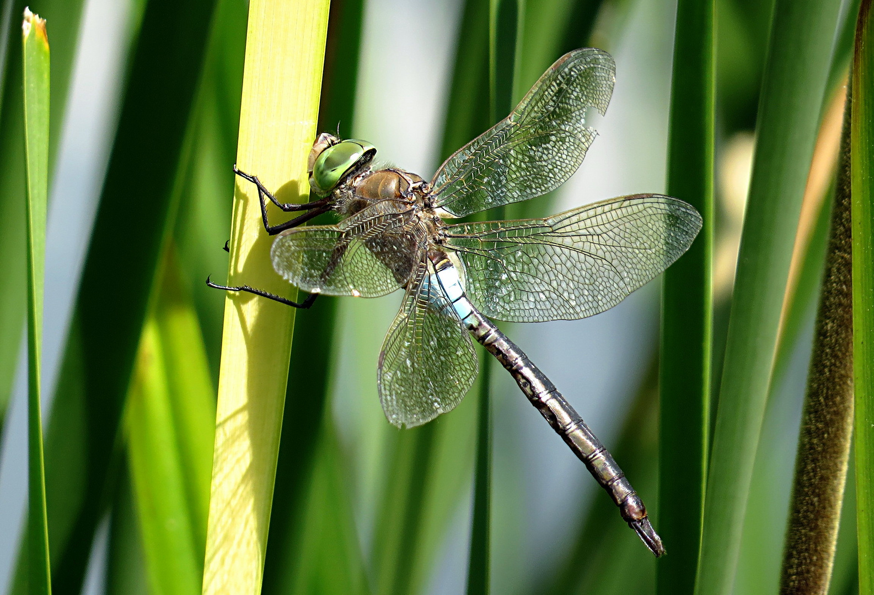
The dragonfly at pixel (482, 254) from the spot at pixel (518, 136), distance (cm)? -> 1.7
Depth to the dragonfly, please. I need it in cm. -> 10.2
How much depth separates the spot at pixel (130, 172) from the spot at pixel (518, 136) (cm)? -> 2.3
